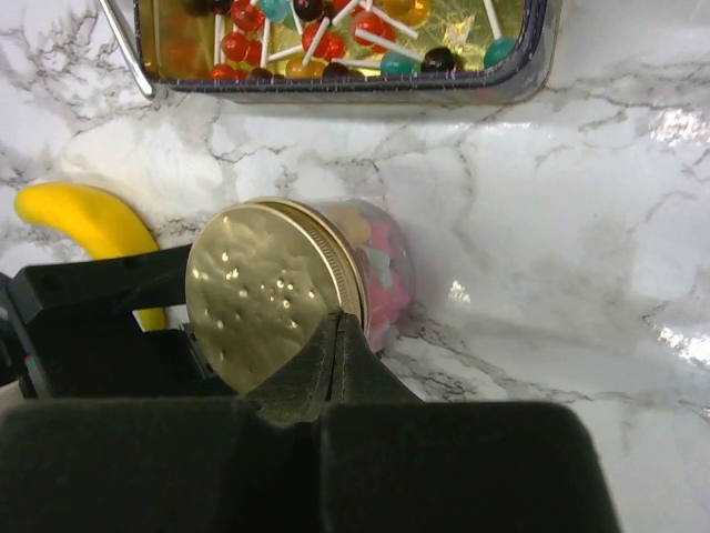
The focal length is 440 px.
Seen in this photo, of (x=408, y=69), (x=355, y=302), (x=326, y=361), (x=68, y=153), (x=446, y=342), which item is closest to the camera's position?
(x=326, y=361)

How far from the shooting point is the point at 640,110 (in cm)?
15.4

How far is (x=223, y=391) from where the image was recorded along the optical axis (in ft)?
0.75

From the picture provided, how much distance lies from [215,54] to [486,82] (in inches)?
6.25

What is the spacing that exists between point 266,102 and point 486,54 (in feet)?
0.39

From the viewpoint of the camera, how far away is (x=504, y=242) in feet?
0.61

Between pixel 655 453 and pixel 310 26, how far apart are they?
0.23 m

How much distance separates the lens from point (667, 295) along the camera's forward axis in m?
0.16

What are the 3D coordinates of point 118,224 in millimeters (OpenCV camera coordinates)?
(-155, -28, 279)

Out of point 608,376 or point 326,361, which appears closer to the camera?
point 326,361

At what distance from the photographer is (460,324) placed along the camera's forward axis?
20.0 cm

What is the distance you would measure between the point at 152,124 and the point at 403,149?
6.89 inches

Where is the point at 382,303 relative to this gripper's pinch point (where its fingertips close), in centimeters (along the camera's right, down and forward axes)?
(1.6, -0.5, 2.9)

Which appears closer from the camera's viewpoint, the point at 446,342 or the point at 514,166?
the point at 514,166

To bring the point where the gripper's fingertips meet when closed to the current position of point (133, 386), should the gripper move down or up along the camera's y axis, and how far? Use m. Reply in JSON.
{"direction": "down", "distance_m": 0.031}

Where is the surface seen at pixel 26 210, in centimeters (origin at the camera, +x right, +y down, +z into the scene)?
(-23.8, -4.2, 30.8)

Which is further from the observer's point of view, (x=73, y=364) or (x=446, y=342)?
(x=446, y=342)

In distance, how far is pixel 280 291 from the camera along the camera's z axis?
6.37 inches

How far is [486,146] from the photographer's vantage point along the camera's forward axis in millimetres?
182

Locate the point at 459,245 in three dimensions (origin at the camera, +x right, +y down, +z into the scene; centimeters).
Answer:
(4.5, -1.0, 19.5)

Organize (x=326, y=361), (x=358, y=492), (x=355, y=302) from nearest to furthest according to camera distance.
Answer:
(x=358, y=492) < (x=326, y=361) < (x=355, y=302)

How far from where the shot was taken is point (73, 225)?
277mm

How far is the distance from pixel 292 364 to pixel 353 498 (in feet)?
0.23

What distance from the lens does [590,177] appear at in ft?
0.54

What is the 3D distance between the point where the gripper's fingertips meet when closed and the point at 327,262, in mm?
22

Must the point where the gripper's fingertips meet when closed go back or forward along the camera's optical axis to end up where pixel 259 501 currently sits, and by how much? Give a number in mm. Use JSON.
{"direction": "back", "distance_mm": 104}

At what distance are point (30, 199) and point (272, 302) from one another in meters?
0.25
